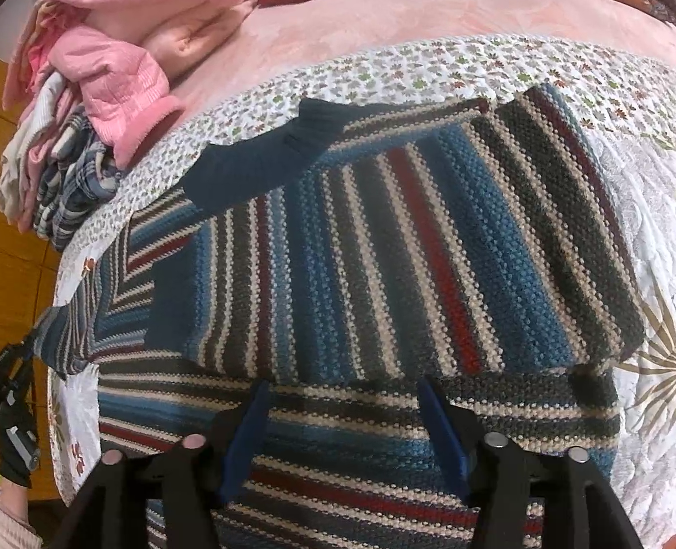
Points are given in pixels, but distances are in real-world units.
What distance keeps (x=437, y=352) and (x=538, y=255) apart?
75mm

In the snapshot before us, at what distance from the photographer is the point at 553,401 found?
0.117 metres

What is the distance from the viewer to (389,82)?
0.242 metres

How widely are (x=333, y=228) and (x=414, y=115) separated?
0.363 feet

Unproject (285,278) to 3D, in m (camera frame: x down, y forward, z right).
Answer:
(0.002, 0.196, -0.035)

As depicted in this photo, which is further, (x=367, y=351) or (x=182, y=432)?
(x=182, y=432)

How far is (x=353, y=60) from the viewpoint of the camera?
0.274 m

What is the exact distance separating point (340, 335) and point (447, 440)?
0.315 feet

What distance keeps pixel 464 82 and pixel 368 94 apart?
0.090 m

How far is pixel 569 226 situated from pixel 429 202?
0.273 feet

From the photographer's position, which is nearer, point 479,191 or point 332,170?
point 479,191

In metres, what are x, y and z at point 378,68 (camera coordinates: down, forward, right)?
(-0.213, 0.255, 0.040)

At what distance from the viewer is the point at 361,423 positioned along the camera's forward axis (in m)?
0.158

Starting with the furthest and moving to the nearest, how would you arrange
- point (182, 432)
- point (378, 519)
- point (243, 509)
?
point (182, 432) > point (243, 509) > point (378, 519)

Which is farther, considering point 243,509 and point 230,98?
point 230,98

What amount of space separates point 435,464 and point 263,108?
36.0cm

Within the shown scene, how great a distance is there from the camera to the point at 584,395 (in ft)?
0.358

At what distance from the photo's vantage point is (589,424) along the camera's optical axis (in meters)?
0.102

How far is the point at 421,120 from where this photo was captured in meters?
0.197

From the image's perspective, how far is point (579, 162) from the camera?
0.121 m

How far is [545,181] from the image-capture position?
13.3 cm

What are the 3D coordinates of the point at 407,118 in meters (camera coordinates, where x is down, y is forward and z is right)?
(-0.119, 0.202, 0.051)

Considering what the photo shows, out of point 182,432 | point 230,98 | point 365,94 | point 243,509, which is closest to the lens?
point 243,509
